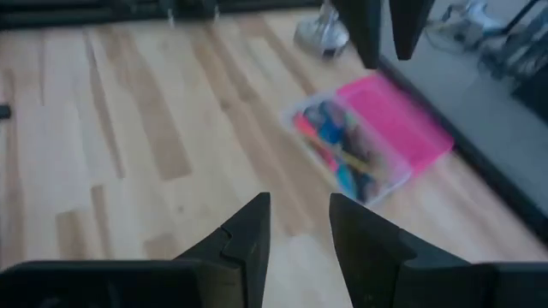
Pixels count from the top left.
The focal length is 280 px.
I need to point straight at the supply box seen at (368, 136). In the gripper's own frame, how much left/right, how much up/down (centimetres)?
right 15.8, down 8.8
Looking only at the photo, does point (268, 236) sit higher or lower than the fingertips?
lower
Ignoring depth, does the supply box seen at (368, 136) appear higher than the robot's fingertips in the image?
yes
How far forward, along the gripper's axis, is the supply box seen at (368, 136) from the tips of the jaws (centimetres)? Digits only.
38.9
